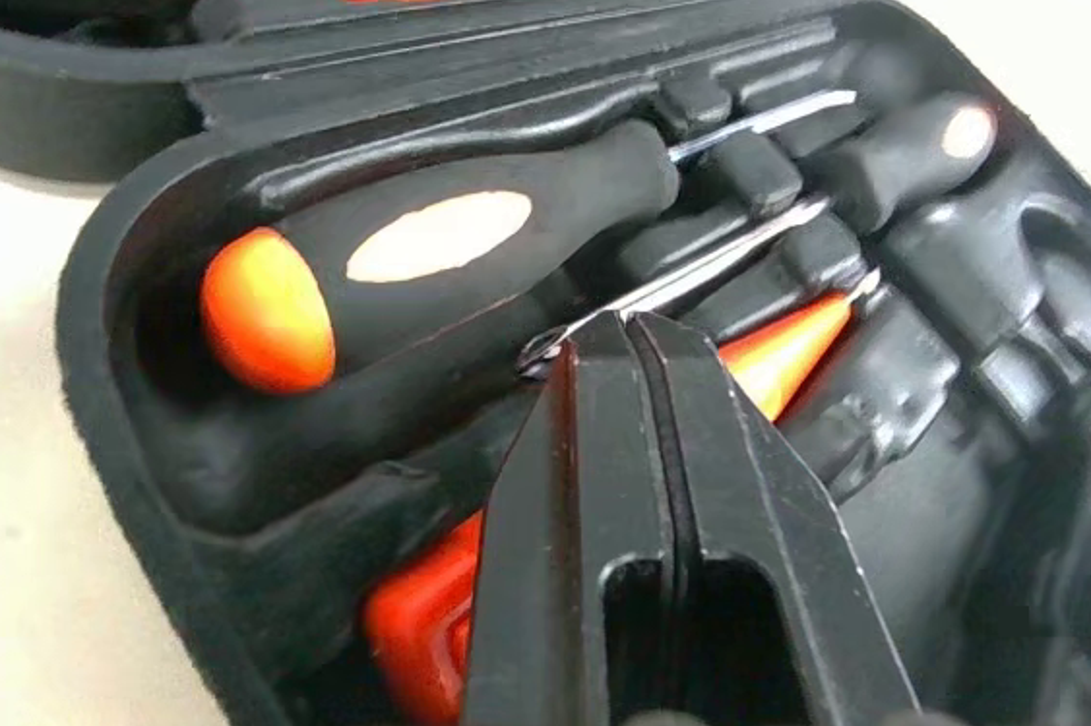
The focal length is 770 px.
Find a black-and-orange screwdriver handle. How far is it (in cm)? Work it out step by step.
Location: (376, 268)
Edge pixels: (407, 174), (469, 316)
Size in the image = √((469 - 407)² + (316 - 174)²) = 155 px
Physical size ≈ 2.2 cm
Distance from the camera = focal length · physical size / size in the image = 770 · 2.2 / 155 = 10.9 cm
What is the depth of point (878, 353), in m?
0.139
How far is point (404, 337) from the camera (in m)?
0.106
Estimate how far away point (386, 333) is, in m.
0.103
